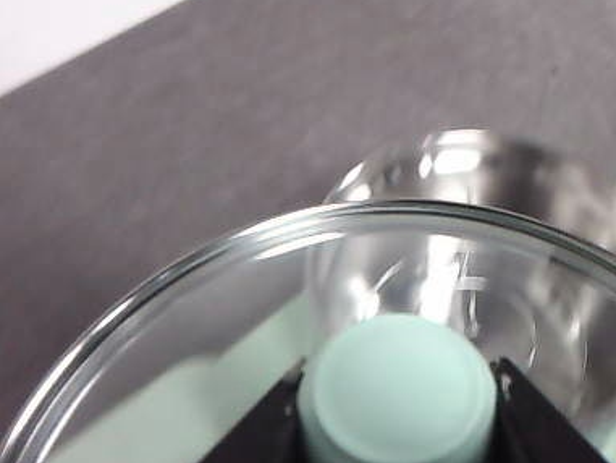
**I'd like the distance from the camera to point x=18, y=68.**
Roughly 592 millimetres

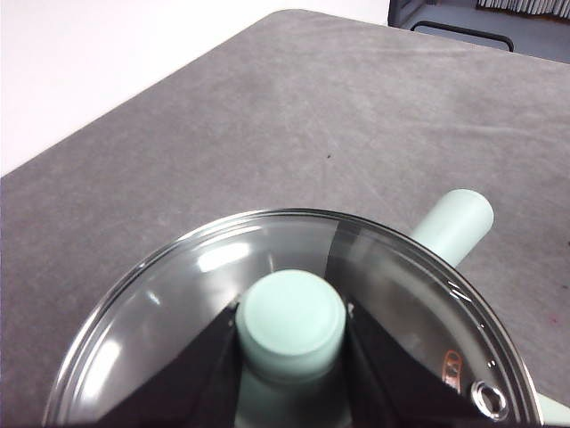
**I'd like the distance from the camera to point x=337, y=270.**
Roughly 178 millimetres

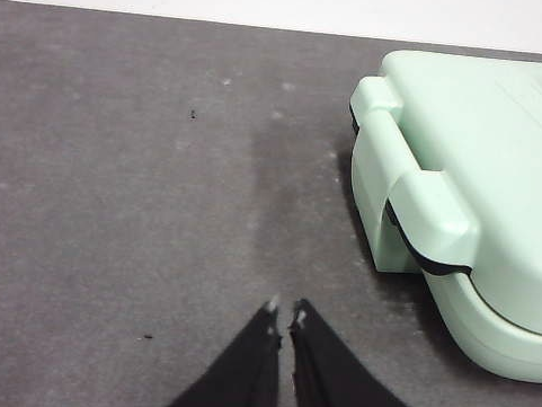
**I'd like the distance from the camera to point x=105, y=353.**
Roughly 247 millimetres

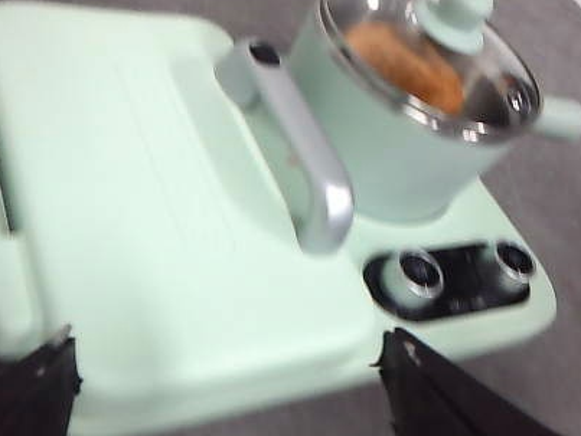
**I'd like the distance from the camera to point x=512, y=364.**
Roughly 488 millimetres

